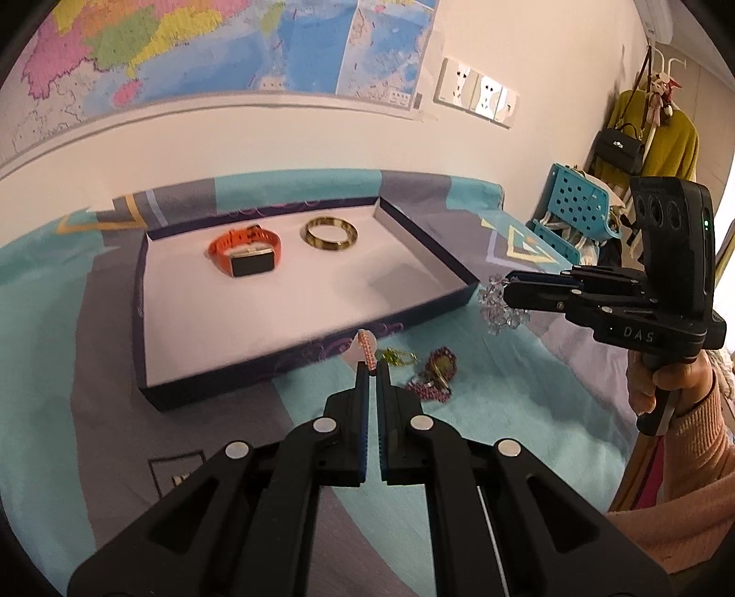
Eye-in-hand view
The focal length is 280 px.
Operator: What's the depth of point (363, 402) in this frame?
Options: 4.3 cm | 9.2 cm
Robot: 9.2 cm
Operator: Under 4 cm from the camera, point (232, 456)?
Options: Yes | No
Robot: No
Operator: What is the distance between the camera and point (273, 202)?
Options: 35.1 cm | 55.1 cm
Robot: 35.1 cm
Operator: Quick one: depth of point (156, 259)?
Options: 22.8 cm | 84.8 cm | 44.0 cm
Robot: 22.8 cm
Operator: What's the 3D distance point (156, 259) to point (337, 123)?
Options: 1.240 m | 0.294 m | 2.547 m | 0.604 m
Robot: 0.294 m
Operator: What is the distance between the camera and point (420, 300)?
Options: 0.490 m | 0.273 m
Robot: 0.273 m
